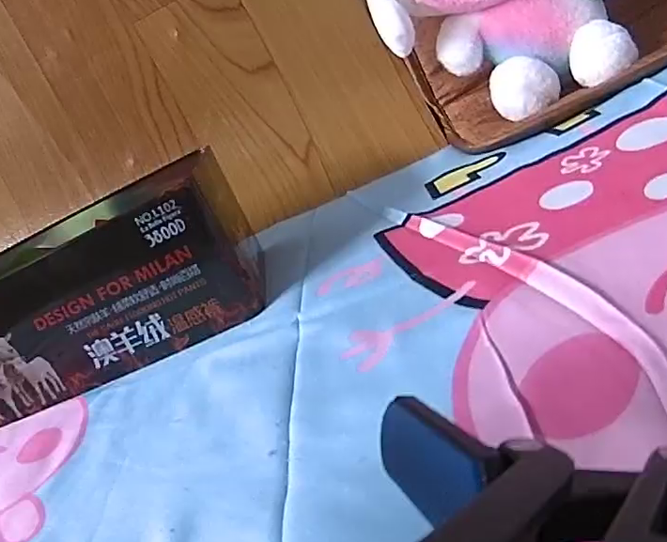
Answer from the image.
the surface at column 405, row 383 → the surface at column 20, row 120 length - 44.2 centimeters.
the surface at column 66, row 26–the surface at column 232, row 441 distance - 40.1 centimeters.
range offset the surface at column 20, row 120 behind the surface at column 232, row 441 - 27.2 centimeters.
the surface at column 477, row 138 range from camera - 46.7 centimeters.
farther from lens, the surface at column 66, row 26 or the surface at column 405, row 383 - The surface at column 66, row 26.
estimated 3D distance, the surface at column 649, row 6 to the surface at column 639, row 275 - 35.4 centimeters.
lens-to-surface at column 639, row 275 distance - 24.4 centimeters.
